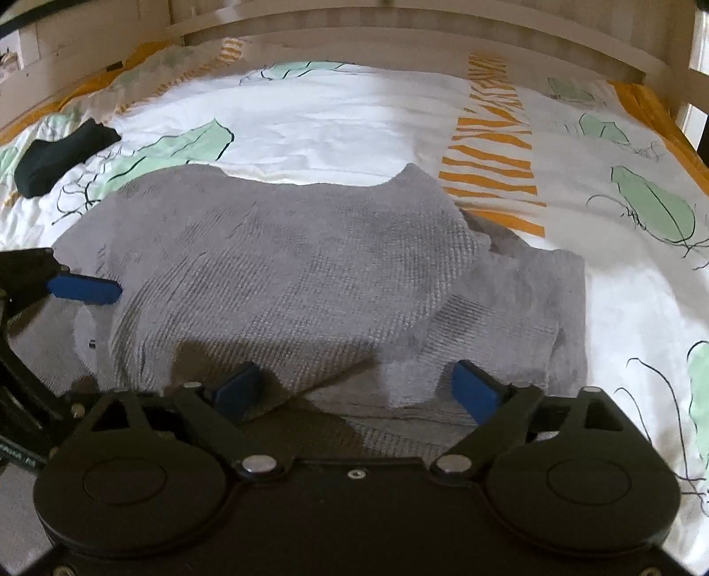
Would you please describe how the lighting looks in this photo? The bed is moderately lit with soft shadows, while the gripper in the foreground looks very dark.
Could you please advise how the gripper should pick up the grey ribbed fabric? Pinch a raised fold gently
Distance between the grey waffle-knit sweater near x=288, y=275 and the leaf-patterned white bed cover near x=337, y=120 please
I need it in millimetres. Approximately 331 mm
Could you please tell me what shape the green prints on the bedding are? Leaf-like, roughly oval
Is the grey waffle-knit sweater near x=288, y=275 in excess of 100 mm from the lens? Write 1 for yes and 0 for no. 1
